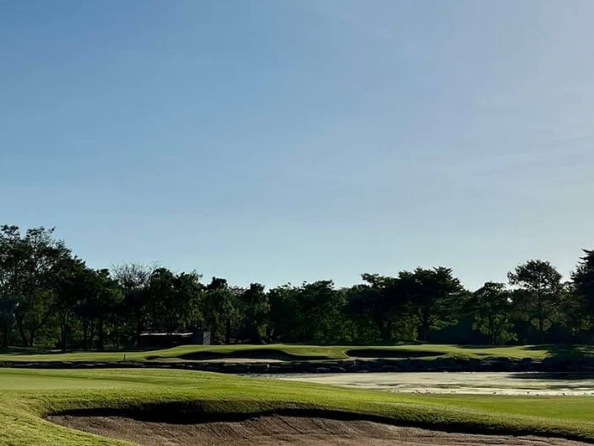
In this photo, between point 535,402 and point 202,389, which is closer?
point 202,389

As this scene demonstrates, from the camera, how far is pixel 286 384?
27.8 m

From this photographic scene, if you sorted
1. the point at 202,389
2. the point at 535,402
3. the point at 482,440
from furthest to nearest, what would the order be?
the point at 535,402 → the point at 202,389 → the point at 482,440

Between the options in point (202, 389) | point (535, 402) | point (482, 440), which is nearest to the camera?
point (482, 440)

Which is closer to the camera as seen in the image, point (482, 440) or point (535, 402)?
point (482, 440)

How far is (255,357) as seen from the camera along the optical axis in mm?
73656

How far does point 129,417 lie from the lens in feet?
64.1

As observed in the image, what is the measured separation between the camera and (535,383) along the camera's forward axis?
2093 inches

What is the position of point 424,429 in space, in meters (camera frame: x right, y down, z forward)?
(3.10, 5.02, 20.11)

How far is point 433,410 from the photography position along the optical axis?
2205 centimetres

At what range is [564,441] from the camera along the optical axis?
60.2 ft

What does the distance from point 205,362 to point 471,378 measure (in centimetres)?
2161

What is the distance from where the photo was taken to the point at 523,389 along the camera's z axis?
155ft

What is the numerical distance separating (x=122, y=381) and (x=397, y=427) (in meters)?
12.6

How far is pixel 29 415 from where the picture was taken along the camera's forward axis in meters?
18.1

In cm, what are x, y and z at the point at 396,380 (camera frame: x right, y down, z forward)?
(647, 1024, 5374)

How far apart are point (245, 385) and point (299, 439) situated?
24.4ft

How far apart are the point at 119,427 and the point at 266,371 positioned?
44.6 m

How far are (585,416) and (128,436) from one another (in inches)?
559

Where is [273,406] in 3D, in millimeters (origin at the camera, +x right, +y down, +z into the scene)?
(-551, 4534, 20730)

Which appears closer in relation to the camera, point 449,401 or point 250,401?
point 250,401

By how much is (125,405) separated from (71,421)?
146 centimetres

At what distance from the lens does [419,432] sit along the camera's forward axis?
19.8 metres
